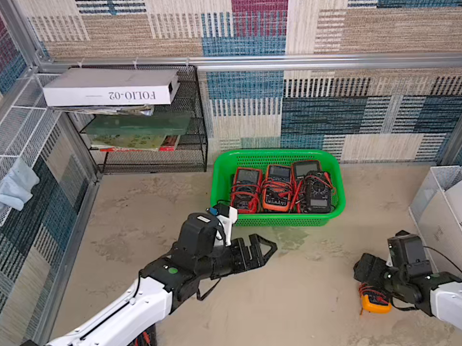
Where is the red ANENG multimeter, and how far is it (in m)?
(303, 168), 1.085 m
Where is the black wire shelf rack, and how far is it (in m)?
(194, 150), 1.034 m
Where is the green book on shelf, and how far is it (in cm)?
(120, 131), 95.5 cm
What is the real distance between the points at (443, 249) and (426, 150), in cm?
51.5
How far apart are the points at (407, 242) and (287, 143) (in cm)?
59.8
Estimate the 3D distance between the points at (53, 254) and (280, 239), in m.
0.641
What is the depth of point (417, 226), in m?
1.068
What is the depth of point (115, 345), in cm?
48.8
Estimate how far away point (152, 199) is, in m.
1.159
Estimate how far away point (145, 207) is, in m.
1.138
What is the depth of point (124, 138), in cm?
103.6
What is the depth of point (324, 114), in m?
1.121
